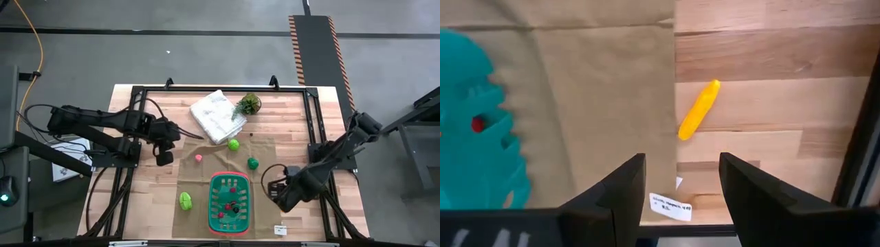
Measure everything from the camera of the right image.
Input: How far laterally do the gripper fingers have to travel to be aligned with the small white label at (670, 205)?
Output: Left: 0.2 cm.
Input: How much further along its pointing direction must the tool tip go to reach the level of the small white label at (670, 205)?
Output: 11.7 cm.
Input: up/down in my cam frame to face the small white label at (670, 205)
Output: Down.
